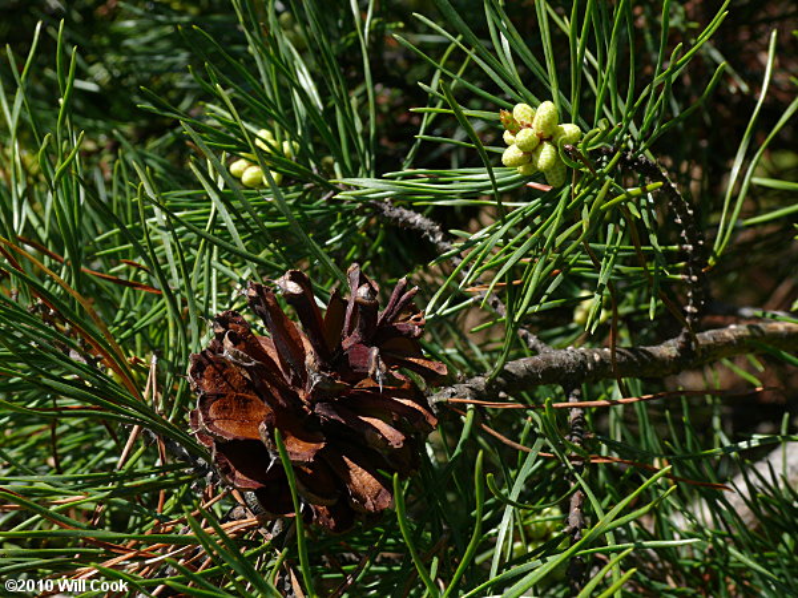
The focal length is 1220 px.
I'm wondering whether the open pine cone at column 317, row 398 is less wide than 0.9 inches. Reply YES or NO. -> NO.
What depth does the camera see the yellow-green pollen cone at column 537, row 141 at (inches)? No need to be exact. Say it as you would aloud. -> Eleven inches.
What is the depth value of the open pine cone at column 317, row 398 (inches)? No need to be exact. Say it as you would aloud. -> Eleven inches.
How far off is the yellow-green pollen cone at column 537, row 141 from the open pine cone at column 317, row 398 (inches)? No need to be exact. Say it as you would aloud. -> Three inches.
